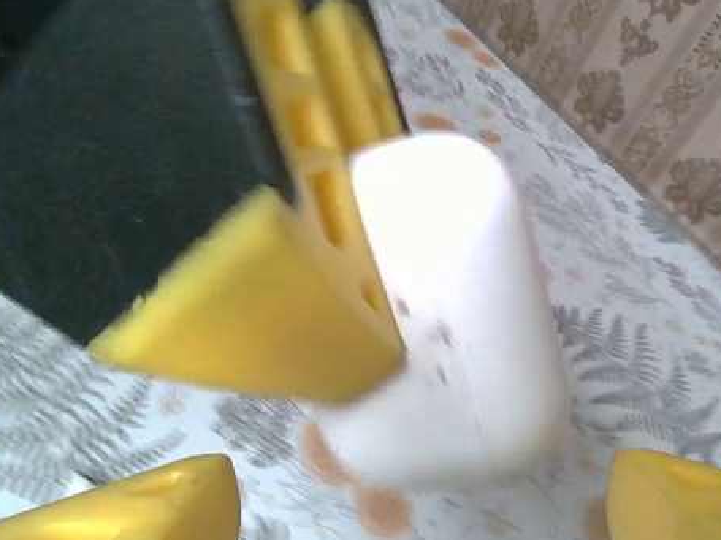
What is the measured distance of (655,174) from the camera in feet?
1.984

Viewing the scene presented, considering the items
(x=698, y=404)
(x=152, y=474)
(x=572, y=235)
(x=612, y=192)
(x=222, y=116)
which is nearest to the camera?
(x=222, y=116)

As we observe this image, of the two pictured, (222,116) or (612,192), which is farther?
(612,192)

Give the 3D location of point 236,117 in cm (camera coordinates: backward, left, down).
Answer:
(-6.6, 1.3, -1.6)

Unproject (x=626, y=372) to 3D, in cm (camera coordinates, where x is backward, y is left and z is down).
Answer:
(-43.3, -19.2, 7.4)

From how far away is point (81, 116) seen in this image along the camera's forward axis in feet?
0.234

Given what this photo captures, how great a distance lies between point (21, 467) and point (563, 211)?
1.415 feet

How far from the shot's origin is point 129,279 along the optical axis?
0.247ft

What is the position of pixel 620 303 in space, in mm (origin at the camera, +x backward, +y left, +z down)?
(-477, -207, 27)

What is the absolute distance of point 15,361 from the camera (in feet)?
1.131

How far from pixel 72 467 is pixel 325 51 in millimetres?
282

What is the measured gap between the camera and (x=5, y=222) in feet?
0.256

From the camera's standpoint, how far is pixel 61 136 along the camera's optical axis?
0.239ft

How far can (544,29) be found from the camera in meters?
0.671

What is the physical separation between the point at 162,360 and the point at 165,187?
0.022m

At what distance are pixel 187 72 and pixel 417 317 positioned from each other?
4.6cm

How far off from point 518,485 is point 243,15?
13.60 inches

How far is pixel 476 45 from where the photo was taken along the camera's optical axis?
691mm

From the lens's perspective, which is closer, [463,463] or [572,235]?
[463,463]

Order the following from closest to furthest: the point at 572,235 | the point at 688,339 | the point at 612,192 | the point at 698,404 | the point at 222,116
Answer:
1. the point at 222,116
2. the point at 698,404
3. the point at 688,339
4. the point at 572,235
5. the point at 612,192

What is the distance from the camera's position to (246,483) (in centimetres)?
33.0

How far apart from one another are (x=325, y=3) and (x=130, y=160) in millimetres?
54

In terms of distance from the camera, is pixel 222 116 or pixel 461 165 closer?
pixel 222 116
